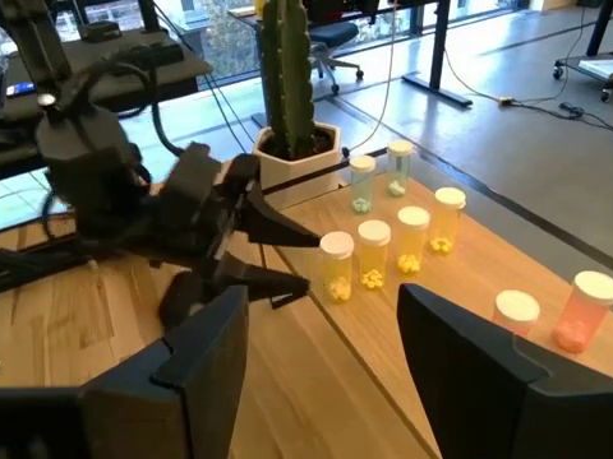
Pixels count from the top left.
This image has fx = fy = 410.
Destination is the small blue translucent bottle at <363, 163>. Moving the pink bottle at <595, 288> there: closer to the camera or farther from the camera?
farther
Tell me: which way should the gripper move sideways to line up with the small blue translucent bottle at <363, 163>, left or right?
right
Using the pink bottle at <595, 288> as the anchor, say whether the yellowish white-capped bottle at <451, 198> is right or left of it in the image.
left
